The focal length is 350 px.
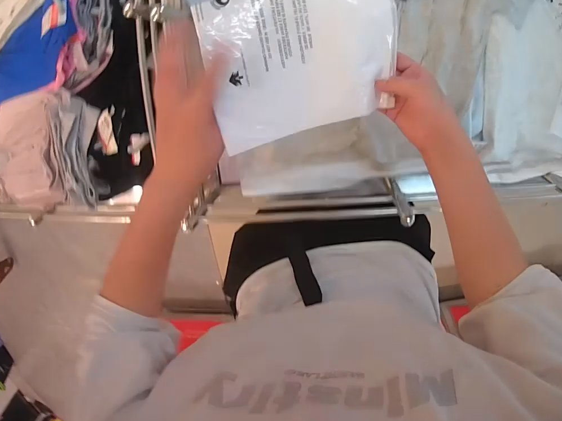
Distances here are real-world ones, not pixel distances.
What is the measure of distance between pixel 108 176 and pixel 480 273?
0.656 meters

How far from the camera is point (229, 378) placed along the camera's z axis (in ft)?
1.025

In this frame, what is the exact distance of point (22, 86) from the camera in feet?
1.911

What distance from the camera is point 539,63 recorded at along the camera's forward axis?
49.0 centimetres

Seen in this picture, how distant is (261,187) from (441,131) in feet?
1.272

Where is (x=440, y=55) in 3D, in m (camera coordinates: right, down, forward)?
(0.283, -0.273, 0.524)

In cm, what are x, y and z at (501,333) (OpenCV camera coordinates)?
(22.7, 13.9, 29.6)

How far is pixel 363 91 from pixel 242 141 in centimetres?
15.7

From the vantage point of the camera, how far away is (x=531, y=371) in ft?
0.696

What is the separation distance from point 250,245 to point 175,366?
0.399 m

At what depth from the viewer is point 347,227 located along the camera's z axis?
63.1 centimetres

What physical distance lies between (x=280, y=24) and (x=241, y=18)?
1.74 inches

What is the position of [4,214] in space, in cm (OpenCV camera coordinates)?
(-72.2, 3.7, 69.0)

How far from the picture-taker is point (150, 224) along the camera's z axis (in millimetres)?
365

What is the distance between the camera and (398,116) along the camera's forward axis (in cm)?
42.0

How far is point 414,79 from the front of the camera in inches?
15.09

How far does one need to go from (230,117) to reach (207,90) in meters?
0.039

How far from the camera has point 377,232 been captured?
61.2 cm
